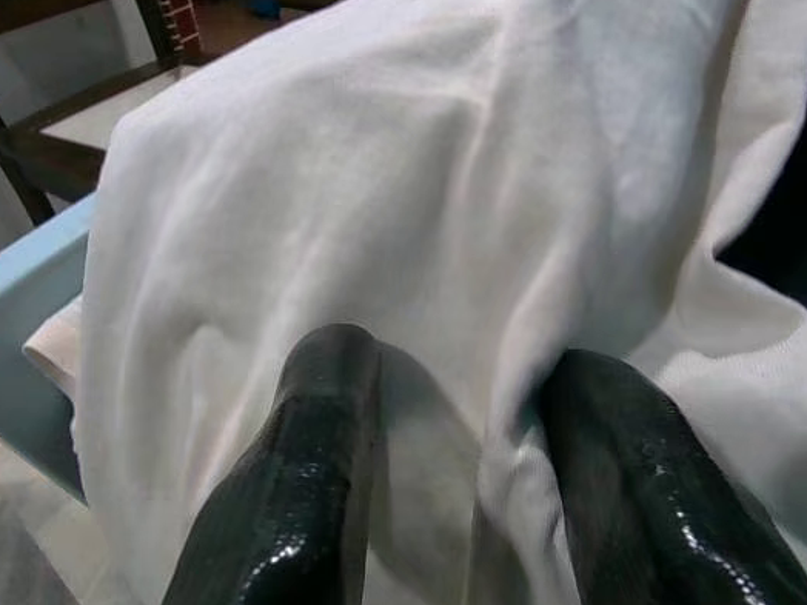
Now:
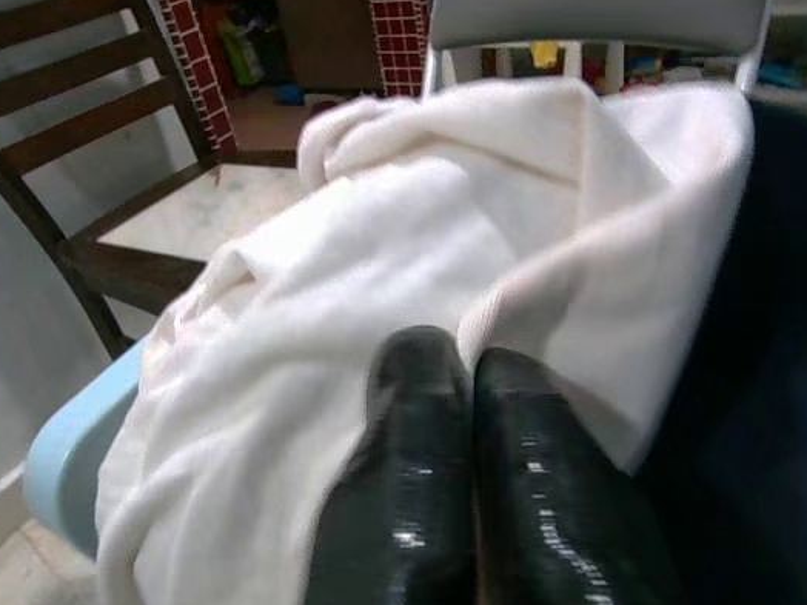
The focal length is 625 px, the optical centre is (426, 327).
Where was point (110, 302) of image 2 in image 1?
[51, 199]
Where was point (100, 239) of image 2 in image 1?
[44, 130]
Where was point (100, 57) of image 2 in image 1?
out of view
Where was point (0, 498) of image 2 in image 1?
out of view
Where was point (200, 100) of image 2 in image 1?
out of view
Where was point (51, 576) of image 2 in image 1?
out of view
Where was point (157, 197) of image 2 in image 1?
[110, 93]
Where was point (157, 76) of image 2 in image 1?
out of view
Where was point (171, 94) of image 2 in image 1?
out of view
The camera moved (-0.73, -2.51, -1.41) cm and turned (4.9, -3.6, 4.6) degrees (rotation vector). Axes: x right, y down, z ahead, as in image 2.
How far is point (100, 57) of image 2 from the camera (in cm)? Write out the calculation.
In image 1: out of view, so can't triangulate
Depth by eye ≈ 97.4 cm
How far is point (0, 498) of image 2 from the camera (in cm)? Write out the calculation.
In image 1: out of view, so can't triangulate
Depth by eye ≈ 101.3 cm
